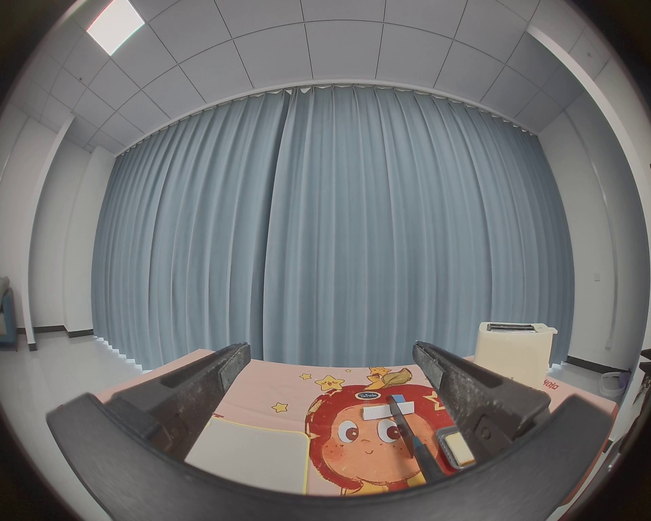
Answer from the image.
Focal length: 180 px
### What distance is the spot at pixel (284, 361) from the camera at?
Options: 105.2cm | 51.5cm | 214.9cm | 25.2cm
105.2cm

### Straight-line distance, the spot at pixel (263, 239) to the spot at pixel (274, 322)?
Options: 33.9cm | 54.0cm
54.0cm

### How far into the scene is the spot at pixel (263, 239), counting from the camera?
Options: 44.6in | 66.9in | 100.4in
44.6in

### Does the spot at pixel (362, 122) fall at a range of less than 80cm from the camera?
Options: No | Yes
No

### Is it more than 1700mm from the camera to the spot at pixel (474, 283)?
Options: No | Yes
No

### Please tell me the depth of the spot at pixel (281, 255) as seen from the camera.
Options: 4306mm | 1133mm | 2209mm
1133mm

